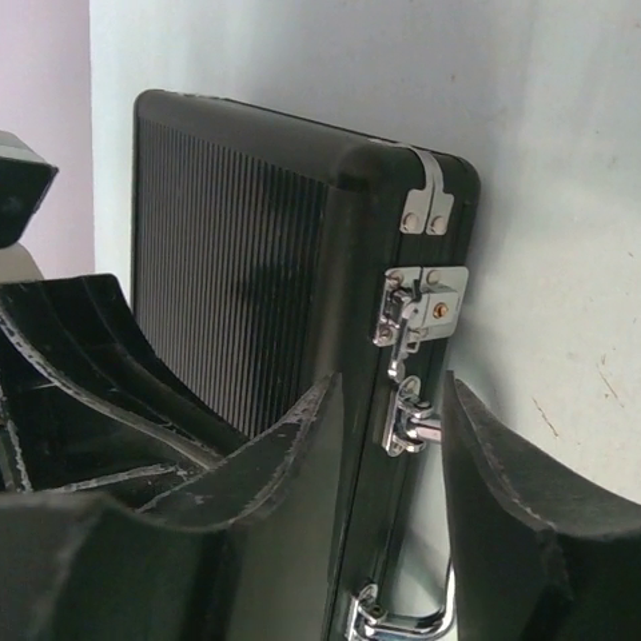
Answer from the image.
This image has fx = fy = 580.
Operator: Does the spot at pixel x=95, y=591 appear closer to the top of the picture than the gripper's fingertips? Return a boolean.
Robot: false
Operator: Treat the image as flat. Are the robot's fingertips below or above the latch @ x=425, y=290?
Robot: below
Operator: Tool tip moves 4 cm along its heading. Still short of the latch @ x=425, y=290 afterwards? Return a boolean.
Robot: true
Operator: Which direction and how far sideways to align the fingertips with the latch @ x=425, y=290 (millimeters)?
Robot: right: 12 mm
